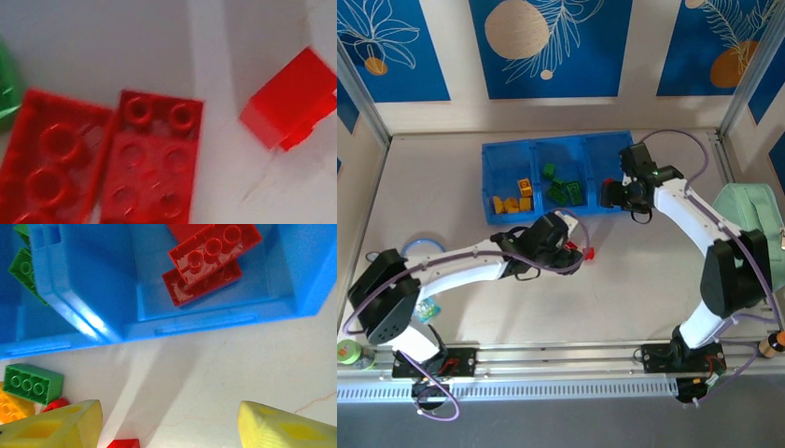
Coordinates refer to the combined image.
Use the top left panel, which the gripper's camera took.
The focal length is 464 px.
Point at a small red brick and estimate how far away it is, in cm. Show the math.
Location: (292, 101)
Opposite edges: (271, 79), (315, 127)
Span in pixels = √((315 - 271)² + (127 - 79)²) = 65 px
True span ≈ 2.5 cm
Distance = focal length × true span / span in pixels = 464 × 2.5 / 65 = 17.8 cm
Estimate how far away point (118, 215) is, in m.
0.161
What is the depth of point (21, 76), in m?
0.185
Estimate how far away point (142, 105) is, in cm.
17.0
